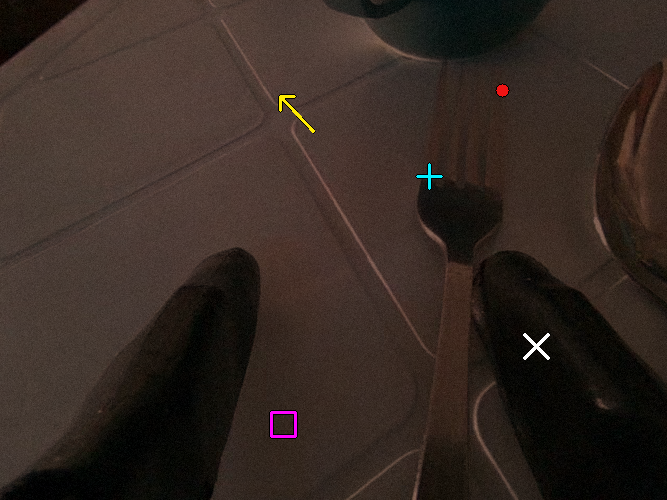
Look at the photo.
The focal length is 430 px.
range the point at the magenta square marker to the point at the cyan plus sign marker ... 7.7 centimeters
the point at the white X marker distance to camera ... 7.2 centimeters
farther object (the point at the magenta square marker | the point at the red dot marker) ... the point at the red dot marker
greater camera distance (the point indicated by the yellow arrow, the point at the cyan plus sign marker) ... the point indicated by the yellow arrow
